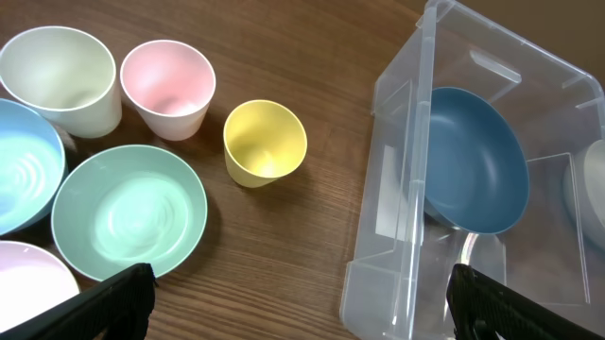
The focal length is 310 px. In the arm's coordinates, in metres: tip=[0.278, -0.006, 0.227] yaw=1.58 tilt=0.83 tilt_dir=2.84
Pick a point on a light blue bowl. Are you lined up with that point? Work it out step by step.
Light blue bowl: at (32, 152)
Spot straight below the gripper: (226, 273)
Gap right in the image ≈ -0.189 m
Gap up in the image ≈ 0.105 m
Image right, in the arm's axes = (cos(yaw), sin(yaw)) = (cos(1.58), sin(1.58)) = (-0.009, 1.000)
Image up, in the arm's axes = (-sin(yaw), cos(yaw)) = (-1.000, -0.009)
Move = gap right × image right + gap up × image up = -0.189 × (-0.009, 1.000) + 0.105 × (-1.000, -0.009) = (-0.103, -0.190) m
Target = tip + move = (0.278, -0.006) + (-0.103, -0.190) = (0.175, -0.196) m
Distance to move = √((-0.103)² + (-0.190)²) = 0.216 m
Lined up (within 0.02 m)? 0.216 ≥ 0.02, so no
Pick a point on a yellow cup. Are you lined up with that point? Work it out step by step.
Yellow cup: at (263, 132)
Spot straight below the gripper: (226, 273)
Gap right in the image ≈ 0.023 m
Gap up in the image ≈ 0.146 m
Image right, in the arm's axes = (cos(yaw), sin(yaw)) = (cos(1.58), sin(1.58)) = (-0.009, 1.000)
Image up, in the arm's axes = (-sin(yaw), cos(yaw)) = (-1.000, -0.009)
Move = gap right × image right + gap up × image up = 0.023 × (-0.009, 1.000) + 0.146 × (-1.000, -0.009) = (-0.146, 0.022) m
Target = tip + move = (0.278, -0.006) + (-0.146, 0.022) = (0.132, 0.016) m
Distance to move = √((-0.146)² + 0.022²) = 0.148 m
Lined up (within 0.02 m)? 0.148 ≥ 0.02, so no
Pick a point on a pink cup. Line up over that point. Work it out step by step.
Pink cup: at (166, 74)
Spot straight below the gripper: (226, 273)
Gap right in the image ≈ -0.079 m
Gap up in the image ≈ 0.189 m
Image right, in the arm's axes = (cos(yaw), sin(yaw)) = (cos(1.58), sin(1.58)) = (-0.009, 1.000)
Image up, in the arm's axes = (-sin(yaw), cos(yaw)) = (-1.000, -0.009)
Move = gap right × image right + gap up × image up = -0.079 × (-0.009, 1.000) + 0.189 × (-1.000, -0.009) = (-0.188, -0.081) m
Target = tip + move = (0.278, -0.006) + (-0.188, -0.081) = (0.090, -0.087) m
Distance to move = √((-0.188)² + (-0.081)²) = 0.205 m
Lined up to begin with (within 0.02 m)? 0.205 ≥ 0.02, so no
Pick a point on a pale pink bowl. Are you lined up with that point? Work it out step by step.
Pale pink bowl: at (39, 284)
Spot straight below the gripper: (226, 273)
Gap right in the image ≈ -0.156 m
Gap up in the image ≈ -0.012 m
Image right, in the arm's axes = (cos(yaw), sin(yaw)) = (cos(1.58), sin(1.58)) = (-0.009, 1.000)
Image up, in the arm's axes = (-sin(yaw), cos(yaw)) = (-1.000, -0.009)
Move = gap right × image right + gap up × image up = -0.156 × (-0.009, 1.000) + (-0.012) × (-1.000, -0.009) = (0.013, -0.156) m
Target = tip + move = (0.278, -0.006) + (0.013, -0.156) = (0.291, -0.162) m
Distance to move = √(0.013² + (-0.156)²) = 0.157 m
Lined up (within 0.02 m)? 0.157 ≥ 0.02, so no
